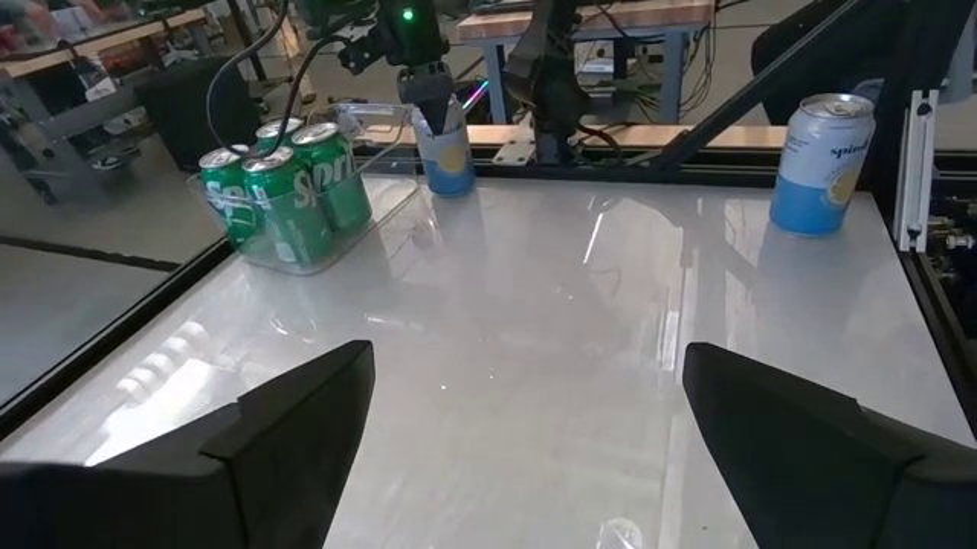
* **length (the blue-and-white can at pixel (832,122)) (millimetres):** 129
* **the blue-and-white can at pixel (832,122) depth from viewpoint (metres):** 0.421
